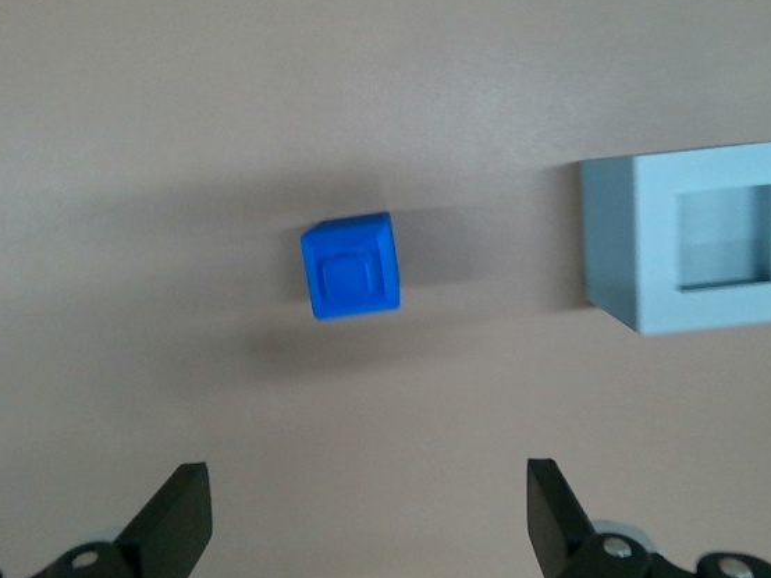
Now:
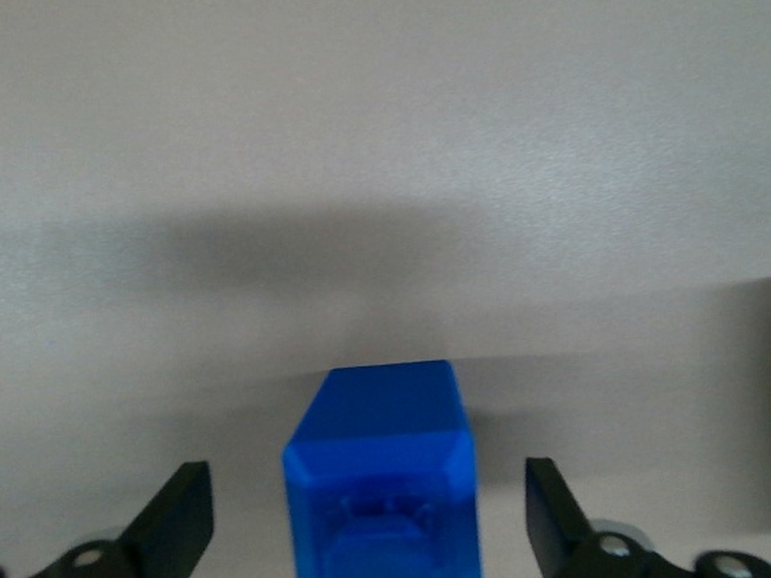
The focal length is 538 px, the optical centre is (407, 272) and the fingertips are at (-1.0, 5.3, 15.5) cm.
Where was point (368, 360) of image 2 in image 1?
[340, 213]
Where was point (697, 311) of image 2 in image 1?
[530, 182]
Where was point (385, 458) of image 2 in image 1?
[346, 235]
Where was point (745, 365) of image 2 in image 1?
[557, 214]
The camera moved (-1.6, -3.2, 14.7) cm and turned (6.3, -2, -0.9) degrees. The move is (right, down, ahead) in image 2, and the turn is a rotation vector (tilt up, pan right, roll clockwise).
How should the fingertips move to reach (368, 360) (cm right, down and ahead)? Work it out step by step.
Same point in image 1: (340, 213)
Lens distortion: small
Corrected for the turn = (340, 213) rotated by (-6.3, 2, 0.9) degrees = (360, 272)
Disparity in y = 272 − 360 = -88 px
Pixels from centre = 272 − 272 = 0 px
Depth = (focal length × move down − pixels from centre × move ahead) / disparity = (538 × (-3.2) − 0 × 14.7) / (-88) = (-1721.6 − 0) / (-88) = -1721.6 / (-88) = 19.6 cm
Right of the camera = (x − centre x) × depth / focal length = (368 − 407) × 19.6 / 538 = -1.4 cm
Down from the camera = (y − centre y) × depth / focal length = (360 − 272) × 19.6 / 538 = 3.2 cm
Offset = (right, down, depth) − fingertips = (-1.4, 3.2, 19.6) − (-1.0, 5.3, 15.5) = (-0.4, -2.1, 4.1) cm
If I closed now, would that point be between the fingertips? no
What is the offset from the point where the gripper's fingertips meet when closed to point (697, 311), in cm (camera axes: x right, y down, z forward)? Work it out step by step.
Same point in image 1: (530, 182)
Lens distortion: small
Corrected for the turn = (530, 182) rotated by (-6.3, 2, 0.9) degrees = (549, 244)
Disparity in x = 549 − 697 = -148 px
Pixels from centre = 549 − 407 = 142 px
Depth = (focal length × move right − pixels from centre × move ahead) / disparity = (538 × (-1.6) − 142 × 14.7) / (-148) = (-860.8 − 2087.4) / (-148) = -2948.2 / (-148) = 19.9 cm
Right of the camera ≈ 10.9 cm
Down from the camera ≈ 1.5 cm
Offset = (right, down, depth) − fingertips = (10.9, 1.5, 19.9) − (-1.0, 5.3, 15.5) = (11.9, -3.8, 4.4) cm
If I closed now, would that point be between the fingertips? no
